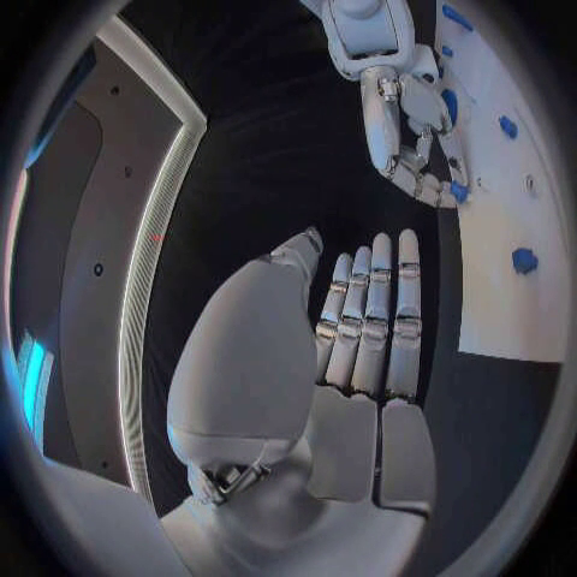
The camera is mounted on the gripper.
(1) What depth would a depth sensor at the camera report for point 194,183 in metres?
Solution: 0.971 m
(2) In this picture, how far from the camera is point 275,206 in metres?
Solution: 0.623 m
(3) Camera-to-point 144,313 range in metres?
Solution: 0.890 m
(4) Kindly provide the distance between point 191,248 and point 194,183. Report lengths in metres.
Solution: 0.499 m
(5) Determine the distance from point 277,214 to point 144,313. Report lengths in metres.
Solution: 1.077 m
